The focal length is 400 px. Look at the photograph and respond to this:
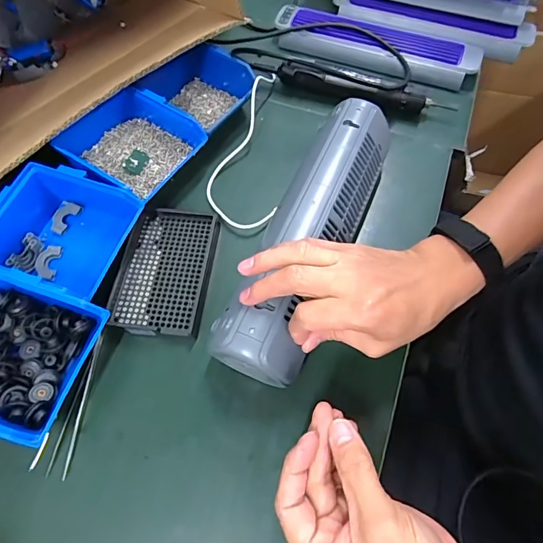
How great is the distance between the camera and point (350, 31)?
22.00 inches

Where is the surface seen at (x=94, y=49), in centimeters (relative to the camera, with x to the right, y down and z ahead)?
(-24.6, -31.0, 53.9)

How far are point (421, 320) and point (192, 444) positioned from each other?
23.4 centimetres

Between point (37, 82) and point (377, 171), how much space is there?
461mm

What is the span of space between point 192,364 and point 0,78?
462 millimetres

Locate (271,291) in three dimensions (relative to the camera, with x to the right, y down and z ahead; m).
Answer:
(0.000, 0.014, 0.305)

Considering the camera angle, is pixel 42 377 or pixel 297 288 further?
pixel 42 377

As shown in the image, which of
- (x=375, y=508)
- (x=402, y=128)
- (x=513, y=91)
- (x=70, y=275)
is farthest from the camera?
(x=513, y=91)

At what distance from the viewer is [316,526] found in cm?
27.3

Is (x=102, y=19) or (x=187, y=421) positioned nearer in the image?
(x=187, y=421)

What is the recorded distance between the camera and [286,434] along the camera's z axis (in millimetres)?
374

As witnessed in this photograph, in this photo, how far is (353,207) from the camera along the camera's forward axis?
0.40 meters

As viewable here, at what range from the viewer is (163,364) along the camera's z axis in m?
0.41

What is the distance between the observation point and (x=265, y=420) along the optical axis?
1.251ft

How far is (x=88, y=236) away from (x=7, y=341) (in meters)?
0.13

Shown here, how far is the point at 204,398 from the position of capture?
0.40 meters

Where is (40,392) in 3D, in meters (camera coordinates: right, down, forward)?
(-0.205, 0.106, 0.372)

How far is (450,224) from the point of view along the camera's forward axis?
0.33m

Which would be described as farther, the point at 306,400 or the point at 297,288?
the point at 306,400

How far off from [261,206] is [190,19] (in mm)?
318

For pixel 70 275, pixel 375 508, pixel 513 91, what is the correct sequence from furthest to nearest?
pixel 513 91
pixel 70 275
pixel 375 508

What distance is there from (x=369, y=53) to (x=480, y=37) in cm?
17.0

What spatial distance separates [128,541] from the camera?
0.35 meters
